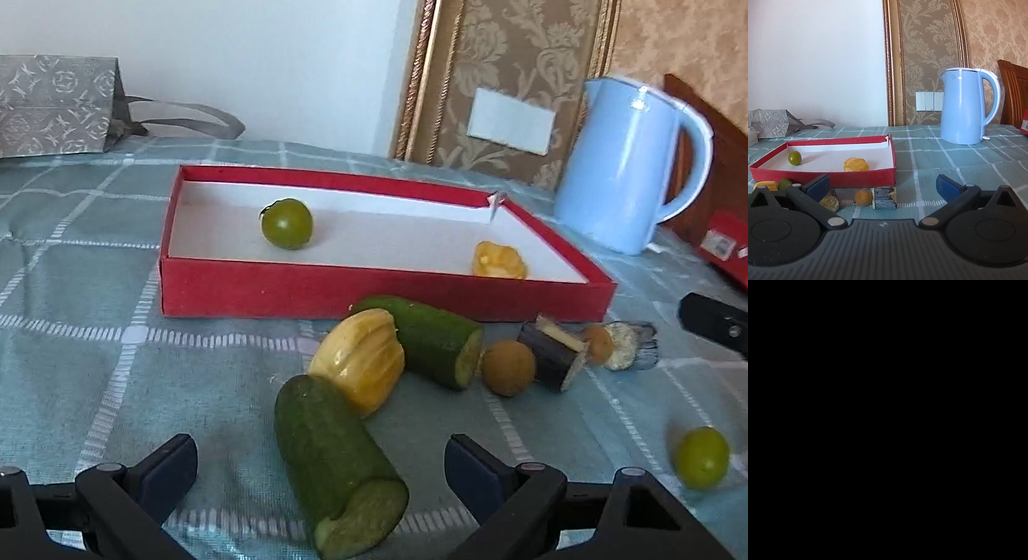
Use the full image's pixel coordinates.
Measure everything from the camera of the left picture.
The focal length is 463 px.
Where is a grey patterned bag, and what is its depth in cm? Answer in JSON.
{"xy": [26, 106], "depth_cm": 41.3}
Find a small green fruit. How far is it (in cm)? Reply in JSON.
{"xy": [702, 457], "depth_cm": 17.0}
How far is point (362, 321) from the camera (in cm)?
19.2
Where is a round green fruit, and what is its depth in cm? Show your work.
Pixel: (288, 223)
Endpoints: (261, 231), (313, 218)
Span in pixels = sqrt((313 - 261)^2 + (231 - 218)^2) = 54 px
True span: about 3.6 cm
Distance = focal length * true span / span in pixels = 463 * 3.6 / 54 = 30.9 cm
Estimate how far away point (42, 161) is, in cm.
44.5
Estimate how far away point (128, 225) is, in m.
0.328
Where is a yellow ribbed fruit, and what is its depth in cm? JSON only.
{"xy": [361, 362], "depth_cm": 18.6}
